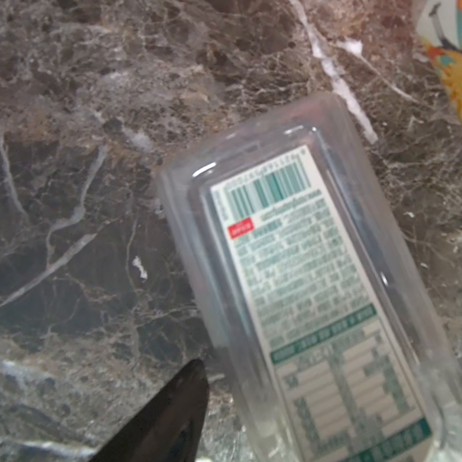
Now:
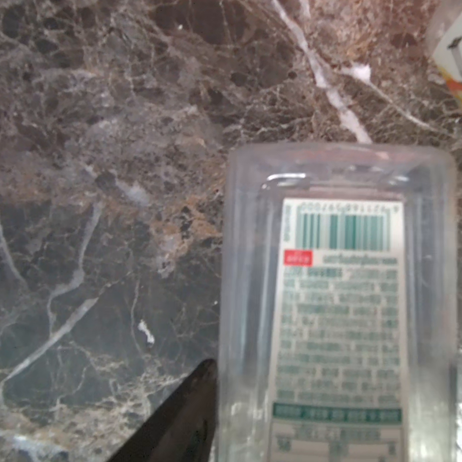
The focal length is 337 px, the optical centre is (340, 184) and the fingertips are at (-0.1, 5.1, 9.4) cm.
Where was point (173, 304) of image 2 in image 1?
[167, 243]
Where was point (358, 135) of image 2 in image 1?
[348, 101]
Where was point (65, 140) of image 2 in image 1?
[77, 87]
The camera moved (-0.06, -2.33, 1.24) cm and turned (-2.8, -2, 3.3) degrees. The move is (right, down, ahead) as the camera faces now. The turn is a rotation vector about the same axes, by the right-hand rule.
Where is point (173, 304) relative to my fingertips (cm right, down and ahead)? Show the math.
In image 1: (167, 243)
Lens distortion: small
Corrected for the turn = (167, 243) rotated by (2.8, 2, -3.3) degrees = (186, 235)
Parallax in y = 235 - 304 = -69 px
Pixels from centre = 235 - 184 = 51 px
Depth = (focal length × move down - pixels from centre × move ahead) / parallax = (337 × (-2.33) - 51 × 1.24) / (-69) = (-785.21 - 63.24) / (-69) = -848.45 / (-69) = 12.3 cm
Right of the camera ≈ -6.1 cm
Down from the camera ≈ 4.1 cm
Offset = (right, down, depth) - fingertips = (-6.1, 4.1, 12.3) - (-0.1, 5.1, 9.4) = (-6.0, -1.0, 2.9) cm
Between the fingers? no
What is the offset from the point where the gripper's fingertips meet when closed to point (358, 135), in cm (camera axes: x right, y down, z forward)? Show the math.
In image 1: (348, 101)
Lens distortion: small
Corrected for the turn = (348, 101) rotated by (2.8, 2, -3.3) degrees = (355, 83)
Parallax in y = 83 - 135 = -52 px
Pixels from centre = 83 - 184 = -101 px
Depth = (focal length × move down - pixels from centre × move ahead) / parallax = (337 × (-2.33) - (-101) × 1.24) / (-52) = (-785.21 - (-125.24)) / (-52) = -659.97 / (-52) = 12.7 cm
Right of the camera = (x - centre x) × depth / focal length = (358 - 340) × 12.7 / 337 = 0.7 cm
Down from the camera = (y - centre y) × depth / focal length = (135 - 184) × 12.7 / 337 = -1.8 cm
Offset = (right, down, depth) - fingertips = (0.7, -1.8, 12.7) - (-0.1, 5.1, 9.4) = (0.8, -6.9, 3.3) cm
Between the fingers? no
